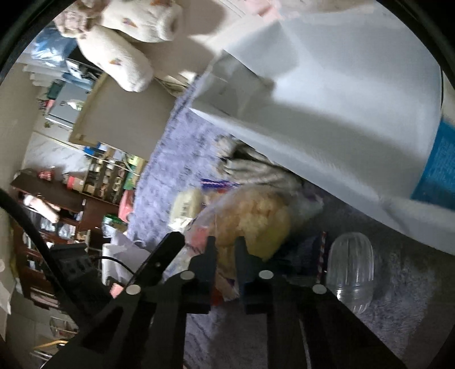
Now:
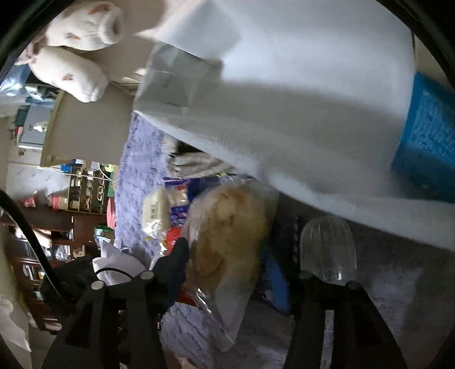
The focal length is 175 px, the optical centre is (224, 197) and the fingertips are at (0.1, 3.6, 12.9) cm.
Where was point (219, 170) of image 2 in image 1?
[268, 180]
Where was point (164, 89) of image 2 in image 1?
[219, 95]
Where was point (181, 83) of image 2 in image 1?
[235, 93]
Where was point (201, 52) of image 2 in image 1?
[258, 69]
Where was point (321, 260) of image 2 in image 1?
[346, 271]
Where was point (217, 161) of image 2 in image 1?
[268, 172]
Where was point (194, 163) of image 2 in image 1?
[245, 170]
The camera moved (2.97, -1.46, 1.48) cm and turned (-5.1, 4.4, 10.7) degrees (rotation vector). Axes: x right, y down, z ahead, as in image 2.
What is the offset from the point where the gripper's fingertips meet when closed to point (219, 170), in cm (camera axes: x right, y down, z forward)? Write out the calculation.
Same point in image 1: (268, 180)
Lens distortion: small
With the camera's turn undone = (268, 180) rotated by (5.1, -4.4, -10.7) degrees = (249, 158)
Parallax in x = 249 − 219 = 30 px
Pixels from centre = 249 − 224 = 25 px
Depth = (focal length × move right − pixels from centre × move ahead) / parallax = (175 × 2.97 − 25 × 1.48) / 30 = (519.75 − 37) / 30 = 482.75 / 30 = 16.1 cm
Right of the camera = (x − centre x) × depth / focal length = (219 − 224) × 16.1 / 175 = -0.5 cm
Down from the camera = (y − centre y) × depth / focal length = (170 − 197) × 16.1 / 175 = -2.5 cm
From the fingertips = (right, down, depth) − fingertips = (-0.5, -2.5, 16.1) − (0.1, 3.6, 12.9) = (-0.6, -6.1, 3.2) cm
Would closing now pinch that exact spot? no
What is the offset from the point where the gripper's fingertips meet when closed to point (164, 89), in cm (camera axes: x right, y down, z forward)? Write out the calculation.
Same point in image 1: (219, 95)
Lens distortion: too large to triangulate
Depth ≈ 19.6 cm
Right of the camera ≈ -8.3 cm
Down from the camera ≈ -14.8 cm
From the fingertips = (right, down, depth) − fingertips = (-8.3, -14.8, 19.6) − (0.1, 3.6, 12.9) = (-8.4, -18.4, 6.7) cm
Would closing now pinch that exact spot? no
